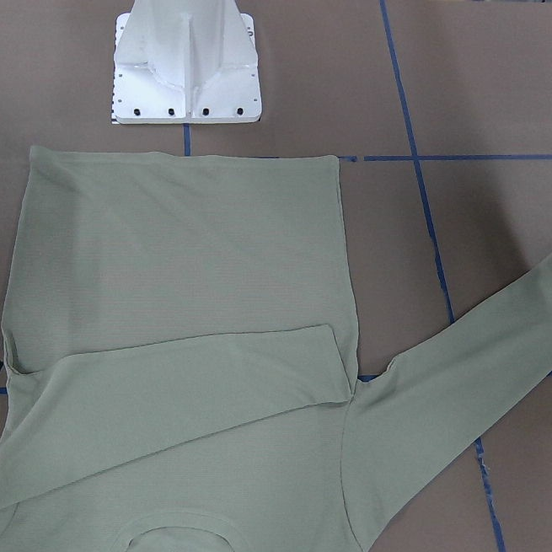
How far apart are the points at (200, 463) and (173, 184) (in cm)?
46.0
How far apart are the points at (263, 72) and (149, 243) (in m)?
0.413
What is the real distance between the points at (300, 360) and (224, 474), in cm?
19.6
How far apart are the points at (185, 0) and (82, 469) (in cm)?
70.5
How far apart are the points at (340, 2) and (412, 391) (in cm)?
81.9
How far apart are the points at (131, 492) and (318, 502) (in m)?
0.248
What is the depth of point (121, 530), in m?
0.747
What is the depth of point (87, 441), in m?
0.789
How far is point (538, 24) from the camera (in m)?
1.188
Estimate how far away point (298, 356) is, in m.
0.853
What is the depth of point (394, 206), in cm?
97.5
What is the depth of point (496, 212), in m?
0.980
